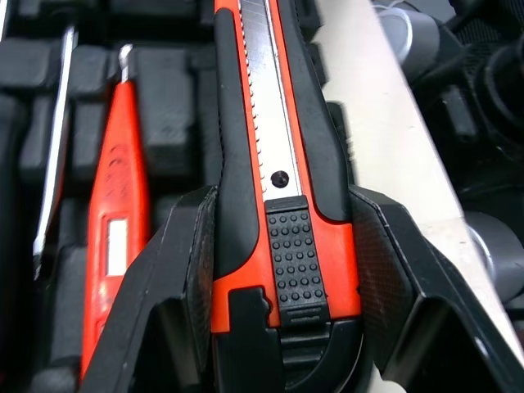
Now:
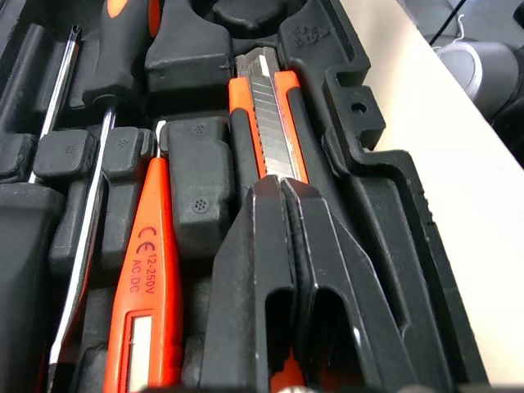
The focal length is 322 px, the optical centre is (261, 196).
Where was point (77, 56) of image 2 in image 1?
out of view
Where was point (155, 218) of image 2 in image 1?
[125, 138]
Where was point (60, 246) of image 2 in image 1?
[29, 157]
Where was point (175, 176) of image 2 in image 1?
[143, 102]
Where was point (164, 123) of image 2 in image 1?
[130, 48]
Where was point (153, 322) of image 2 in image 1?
[127, 224]
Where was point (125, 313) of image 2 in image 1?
[101, 216]
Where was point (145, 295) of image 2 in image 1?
[118, 202]
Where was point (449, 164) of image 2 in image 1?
[375, 118]
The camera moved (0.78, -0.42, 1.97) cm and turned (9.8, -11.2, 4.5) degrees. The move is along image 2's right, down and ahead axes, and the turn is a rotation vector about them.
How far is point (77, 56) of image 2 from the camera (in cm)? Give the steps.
Same point in image 1: out of view, so can't triangulate
Depth ≈ 15.7 cm
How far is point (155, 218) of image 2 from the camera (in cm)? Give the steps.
Same point in image 1: (125, 138)
Lens distortion: small
Corrected for the turn = (125, 138) rotated by (-9.8, 11.2, -4.5) degrees = (194, 203)
Shift in x = 194 − 155 = 39 px
Pixels from centre = 194 − 261 = -67 px
Depth = (focal length × move right − pixels from centre × move ahead) / shift = (322 × 0.78 − (-67) × 1.97) / 39 = (251.16 − (-131.99)) / 39 = 383.15 / 39 = 9.8 cm
